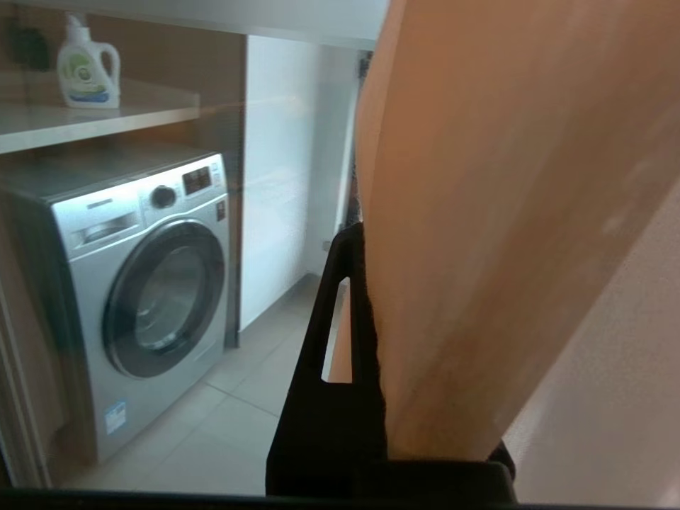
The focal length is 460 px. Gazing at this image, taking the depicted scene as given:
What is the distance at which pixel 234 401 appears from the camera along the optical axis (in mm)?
1496

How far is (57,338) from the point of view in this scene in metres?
0.972

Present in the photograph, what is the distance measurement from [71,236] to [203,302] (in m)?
0.526

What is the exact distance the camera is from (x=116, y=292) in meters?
1.069

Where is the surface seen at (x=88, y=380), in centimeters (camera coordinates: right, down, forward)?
(-60.7, 30.2, 107.8)

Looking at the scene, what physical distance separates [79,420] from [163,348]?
0.896 ft

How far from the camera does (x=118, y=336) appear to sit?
3.683 ft

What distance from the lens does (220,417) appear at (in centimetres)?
143.7

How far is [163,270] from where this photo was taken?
1.196 meters

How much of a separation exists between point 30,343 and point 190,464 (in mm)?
598

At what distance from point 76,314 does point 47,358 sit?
0.106 m

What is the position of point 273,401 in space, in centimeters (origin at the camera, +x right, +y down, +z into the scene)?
(-22.2, 48.6, 149.5)

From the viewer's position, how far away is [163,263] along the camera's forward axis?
118.7cm

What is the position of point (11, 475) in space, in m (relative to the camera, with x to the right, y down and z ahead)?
(-0.670, 0.449, 0.902)

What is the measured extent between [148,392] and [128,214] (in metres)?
0.550

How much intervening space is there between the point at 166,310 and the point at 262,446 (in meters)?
0.501

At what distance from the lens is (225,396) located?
4.948 ft

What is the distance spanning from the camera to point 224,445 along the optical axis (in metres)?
1.356
